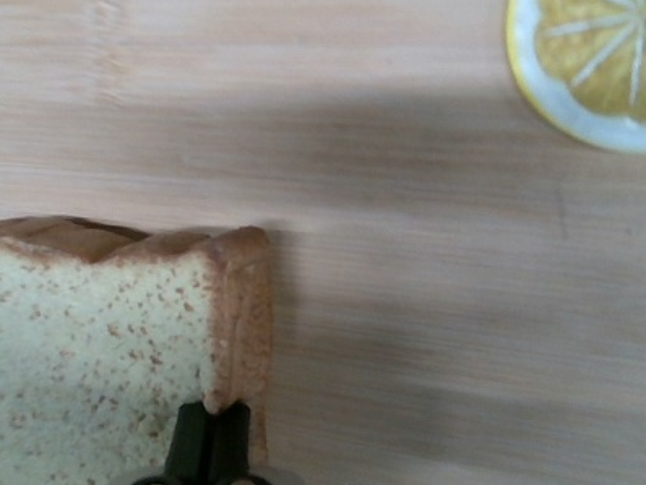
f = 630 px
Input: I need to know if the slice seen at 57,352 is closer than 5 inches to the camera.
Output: no
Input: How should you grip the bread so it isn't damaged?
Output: Gently, without squashing it
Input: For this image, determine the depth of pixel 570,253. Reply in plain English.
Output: Its depth is about 6.3 inches.
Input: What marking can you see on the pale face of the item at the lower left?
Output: It is scattered with small brown specks.
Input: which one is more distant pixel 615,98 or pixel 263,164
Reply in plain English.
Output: I'd go with pixel 263,164.
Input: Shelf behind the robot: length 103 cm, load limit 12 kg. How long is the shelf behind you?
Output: The shelf behind me is 103 cm long.
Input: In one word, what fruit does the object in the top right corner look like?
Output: Lemon
